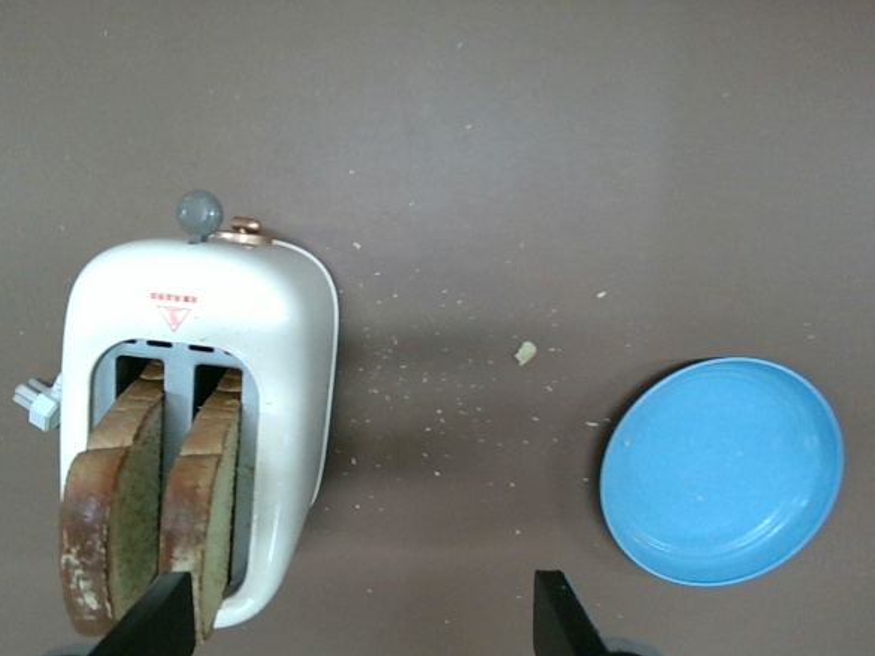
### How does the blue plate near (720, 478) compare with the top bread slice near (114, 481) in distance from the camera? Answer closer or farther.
Farther

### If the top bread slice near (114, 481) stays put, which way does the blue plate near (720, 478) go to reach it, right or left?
Left

